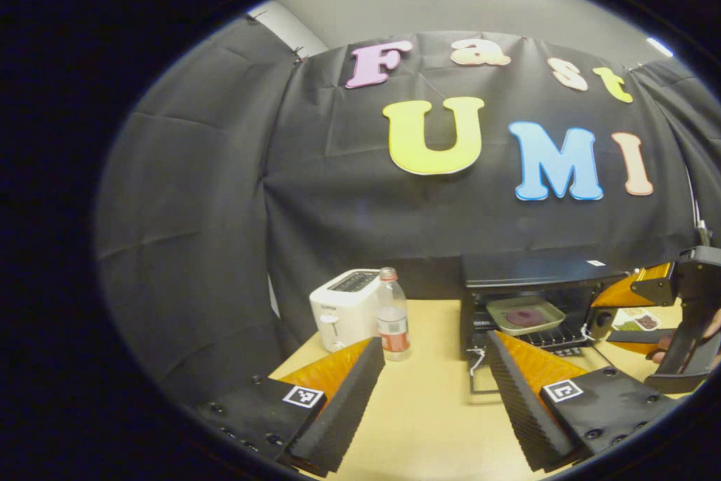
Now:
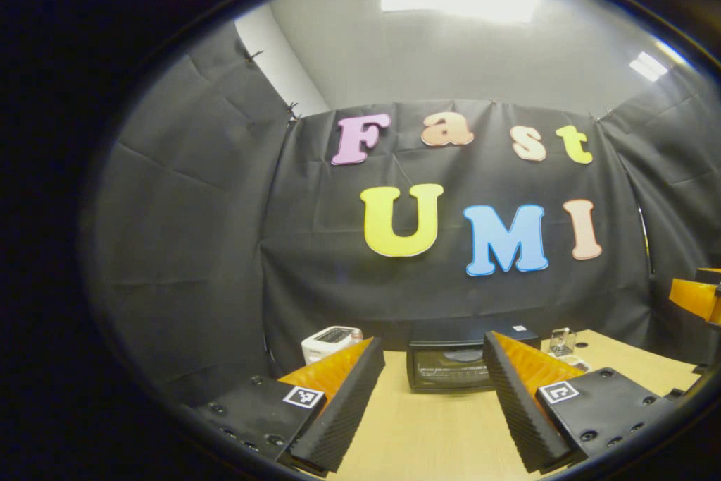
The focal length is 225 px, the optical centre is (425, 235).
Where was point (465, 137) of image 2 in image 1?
[501, 59]
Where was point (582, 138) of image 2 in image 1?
[620, 81]
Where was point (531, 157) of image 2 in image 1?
[574, 86]
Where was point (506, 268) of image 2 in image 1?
[560, 193]
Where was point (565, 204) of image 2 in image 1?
[614, 135]
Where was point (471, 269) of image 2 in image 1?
[521, 192]
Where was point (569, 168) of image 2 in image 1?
[612, 103]
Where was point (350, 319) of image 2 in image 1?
[374, 259]
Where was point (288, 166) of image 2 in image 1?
[295, 96]
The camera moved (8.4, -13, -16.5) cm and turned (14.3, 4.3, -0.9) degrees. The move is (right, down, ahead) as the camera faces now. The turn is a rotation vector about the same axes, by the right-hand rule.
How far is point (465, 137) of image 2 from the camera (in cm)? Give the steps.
Same point in image 1: (501, 59)
Lens distortion: too large to triangulate
Depth ~ 107.3 cm
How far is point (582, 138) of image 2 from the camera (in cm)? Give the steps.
Same point in image 1: (620, 81)
Lens distortion: too large to triangulate
Depth ~ 106.7 cm
